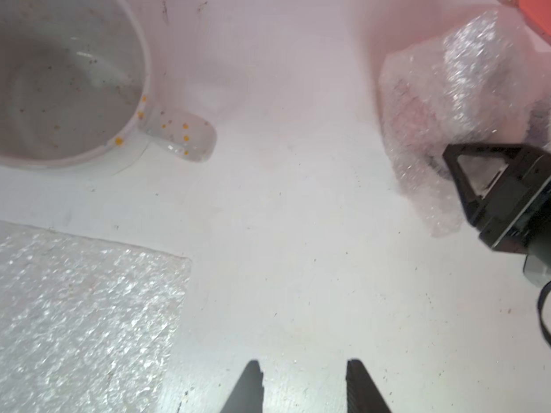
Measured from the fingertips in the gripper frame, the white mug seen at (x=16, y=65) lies 18 cm to the left, 8 cm up and 14 cm forward.
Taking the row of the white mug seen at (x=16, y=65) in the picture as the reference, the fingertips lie below it.
